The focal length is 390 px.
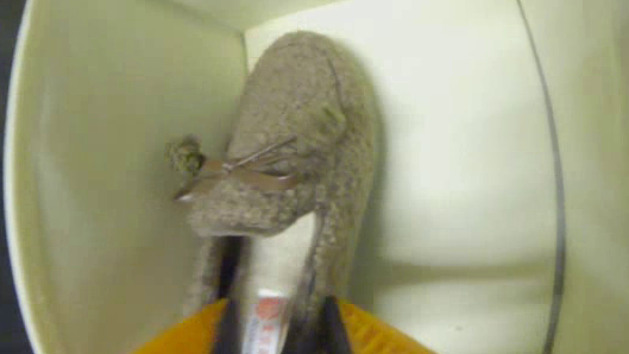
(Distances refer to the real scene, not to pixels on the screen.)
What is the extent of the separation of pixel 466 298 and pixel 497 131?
0.346 ft

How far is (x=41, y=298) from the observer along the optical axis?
122 millimetres

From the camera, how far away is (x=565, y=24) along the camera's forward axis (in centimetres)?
11.4

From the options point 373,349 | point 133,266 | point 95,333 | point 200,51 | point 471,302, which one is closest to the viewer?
point 373,349

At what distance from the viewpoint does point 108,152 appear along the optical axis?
0.17m

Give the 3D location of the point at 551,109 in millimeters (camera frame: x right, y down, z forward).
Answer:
(122, -37, 172)

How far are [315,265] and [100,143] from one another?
0.389ft

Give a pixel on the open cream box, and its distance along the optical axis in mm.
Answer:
[112,190], 167 mm

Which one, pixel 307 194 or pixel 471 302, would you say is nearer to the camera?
pixel 307 194

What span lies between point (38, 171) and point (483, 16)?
241mm

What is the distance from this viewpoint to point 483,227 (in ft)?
0.64

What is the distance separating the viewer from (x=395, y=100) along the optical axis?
0.709 ft

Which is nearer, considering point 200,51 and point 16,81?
point 16,81

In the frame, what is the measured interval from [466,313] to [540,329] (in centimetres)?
4.6

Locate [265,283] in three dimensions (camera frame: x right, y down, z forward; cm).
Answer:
(-1.9, 5.0, 15.2)

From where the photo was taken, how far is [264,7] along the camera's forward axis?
234 mm

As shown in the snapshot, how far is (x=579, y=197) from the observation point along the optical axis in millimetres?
139

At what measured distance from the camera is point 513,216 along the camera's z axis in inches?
7.31
